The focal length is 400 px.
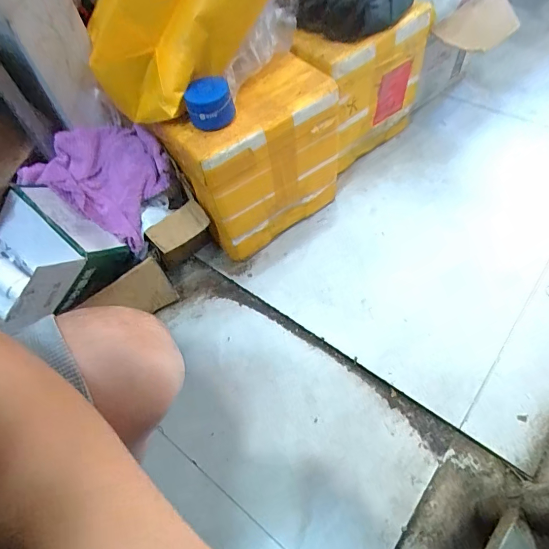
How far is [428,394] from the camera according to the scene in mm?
695

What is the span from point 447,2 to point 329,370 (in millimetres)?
800

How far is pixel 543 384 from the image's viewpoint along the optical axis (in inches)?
26.76

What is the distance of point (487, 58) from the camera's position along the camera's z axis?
1.19 metres

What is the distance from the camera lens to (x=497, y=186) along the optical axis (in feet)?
3.11

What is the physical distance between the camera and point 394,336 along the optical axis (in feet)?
2.50

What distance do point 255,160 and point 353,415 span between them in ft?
1.58

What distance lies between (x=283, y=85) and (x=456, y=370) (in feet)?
1.97

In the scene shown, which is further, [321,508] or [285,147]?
[285,147]

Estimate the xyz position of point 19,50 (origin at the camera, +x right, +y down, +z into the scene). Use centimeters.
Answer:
(-44.0, -38.8, 68.2)

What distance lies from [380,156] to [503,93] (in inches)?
17.69

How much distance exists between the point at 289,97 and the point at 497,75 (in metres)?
0.83

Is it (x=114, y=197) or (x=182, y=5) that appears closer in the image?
(x=182, y=5)

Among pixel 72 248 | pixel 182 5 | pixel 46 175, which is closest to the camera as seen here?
pixel 182 5

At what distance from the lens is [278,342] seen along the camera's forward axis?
0.79 meters

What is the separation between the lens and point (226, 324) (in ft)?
2.69

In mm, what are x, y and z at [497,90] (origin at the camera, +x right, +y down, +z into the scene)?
(636, -524, 1125)

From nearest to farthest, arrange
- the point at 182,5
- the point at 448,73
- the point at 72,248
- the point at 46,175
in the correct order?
the point at 182,5
the point at 72,248
the point at 46,175
the point at 448,73

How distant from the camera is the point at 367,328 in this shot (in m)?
0.78

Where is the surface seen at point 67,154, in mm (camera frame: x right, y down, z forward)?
(-411, -238, 786)

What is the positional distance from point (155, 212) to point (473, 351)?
673 mm

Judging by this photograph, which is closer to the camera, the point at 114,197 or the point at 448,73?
the point at 114,197

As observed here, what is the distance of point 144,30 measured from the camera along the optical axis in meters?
0.62
